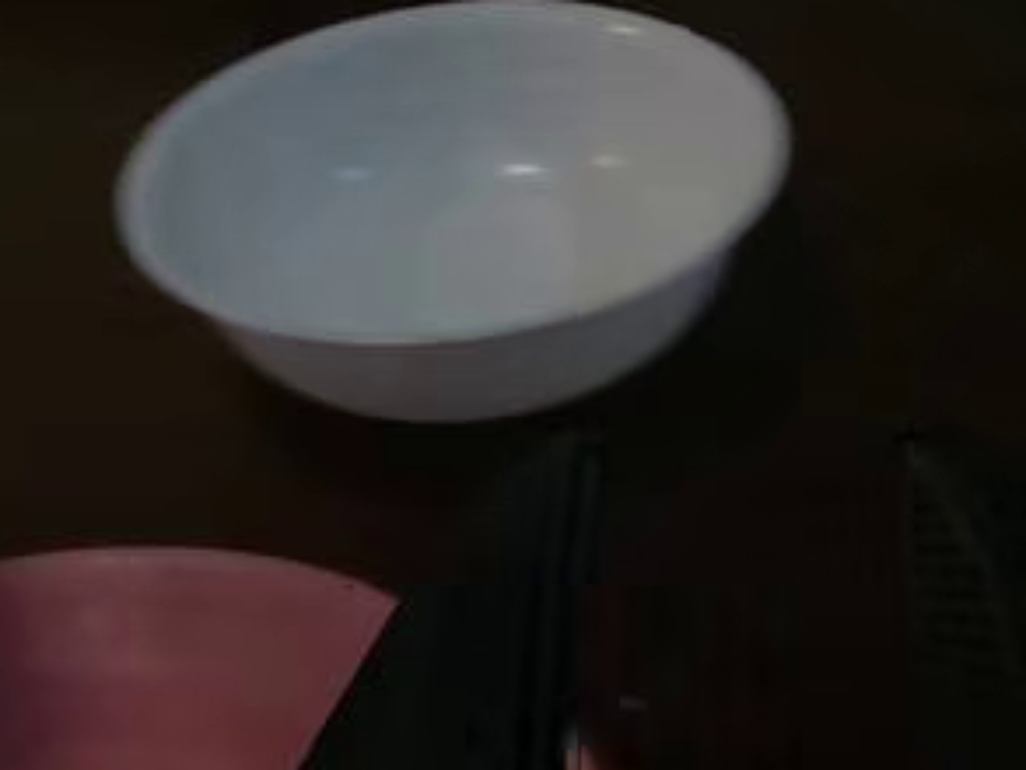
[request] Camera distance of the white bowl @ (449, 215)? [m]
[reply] Maybe 0.386 m.
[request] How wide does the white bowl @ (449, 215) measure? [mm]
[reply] Approximately 156 mm.
